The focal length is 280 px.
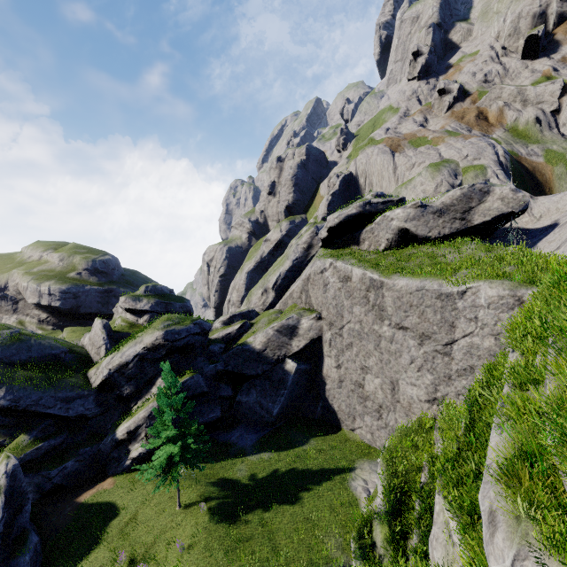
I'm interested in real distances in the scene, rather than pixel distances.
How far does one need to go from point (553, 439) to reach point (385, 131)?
217 ft

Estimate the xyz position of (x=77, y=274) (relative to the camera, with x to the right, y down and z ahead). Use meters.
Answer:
(-36.94, -1.67, 50.84)

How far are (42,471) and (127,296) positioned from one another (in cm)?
1868

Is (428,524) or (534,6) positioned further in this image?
(534,6)

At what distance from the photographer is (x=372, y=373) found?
2508cm

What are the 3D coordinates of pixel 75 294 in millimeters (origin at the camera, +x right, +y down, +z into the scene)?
(-34419, 1835, 46969)

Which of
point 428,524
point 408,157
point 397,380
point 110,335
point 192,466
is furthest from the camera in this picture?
point 408,157

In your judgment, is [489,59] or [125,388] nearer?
[125,388]

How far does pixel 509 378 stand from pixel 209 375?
82.2 feet

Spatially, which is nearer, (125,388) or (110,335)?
(125,388)

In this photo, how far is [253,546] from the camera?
1731 centimetres

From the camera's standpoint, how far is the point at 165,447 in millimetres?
19922

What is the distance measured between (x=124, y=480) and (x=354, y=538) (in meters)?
20.2

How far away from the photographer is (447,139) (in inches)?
1858

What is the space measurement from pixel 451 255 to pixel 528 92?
4976cm

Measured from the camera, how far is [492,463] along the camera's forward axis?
695 centimetres

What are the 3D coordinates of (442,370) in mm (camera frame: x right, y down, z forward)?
(10754, 5901, 19172)

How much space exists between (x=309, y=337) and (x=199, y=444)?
1592 centimetres

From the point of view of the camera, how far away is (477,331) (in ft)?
56.0

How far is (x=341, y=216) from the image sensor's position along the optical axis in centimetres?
3014

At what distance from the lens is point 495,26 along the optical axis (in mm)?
65250

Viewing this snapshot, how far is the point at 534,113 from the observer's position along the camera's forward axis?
156 feet

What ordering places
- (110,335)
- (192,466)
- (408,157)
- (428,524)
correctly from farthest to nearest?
(408,157) > (110,335) > (192,466) > (428,524)
